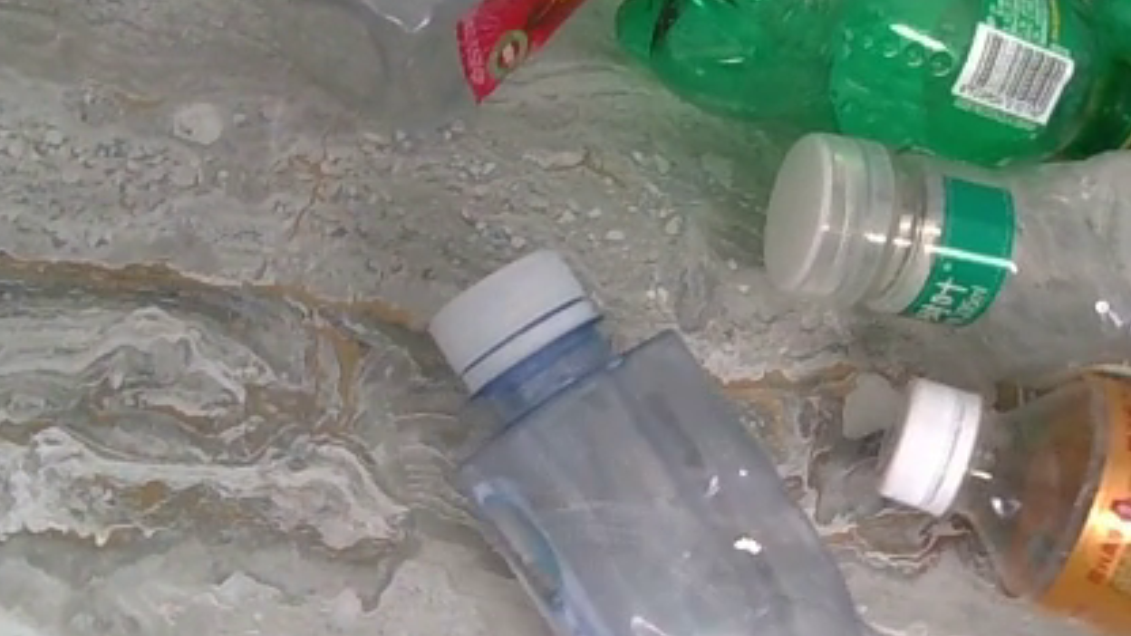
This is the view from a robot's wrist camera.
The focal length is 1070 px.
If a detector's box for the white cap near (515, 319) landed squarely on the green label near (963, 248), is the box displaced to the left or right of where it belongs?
right
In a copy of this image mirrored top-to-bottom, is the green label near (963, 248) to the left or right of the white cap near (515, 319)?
right
